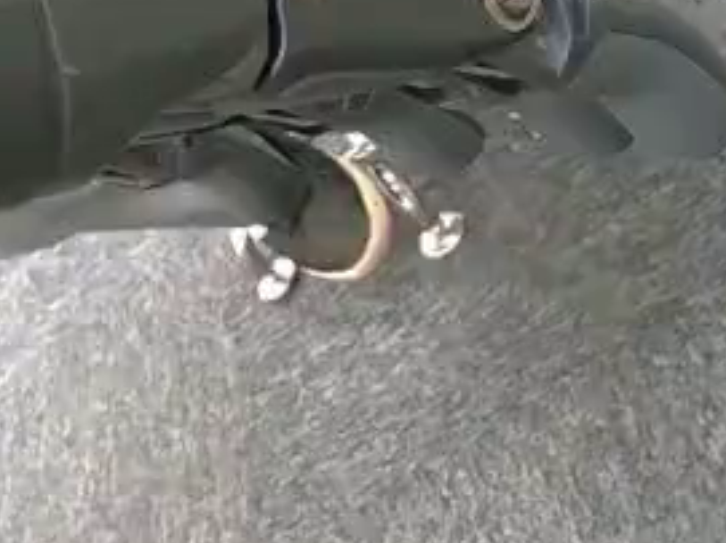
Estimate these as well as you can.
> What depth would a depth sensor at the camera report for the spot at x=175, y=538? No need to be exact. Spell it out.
Forty-one inches
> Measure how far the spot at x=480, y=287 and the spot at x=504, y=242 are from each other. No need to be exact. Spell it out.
Two inches
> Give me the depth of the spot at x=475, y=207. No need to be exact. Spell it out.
Forty inches
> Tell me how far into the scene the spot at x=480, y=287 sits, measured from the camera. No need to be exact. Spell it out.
Thirty-eight inches
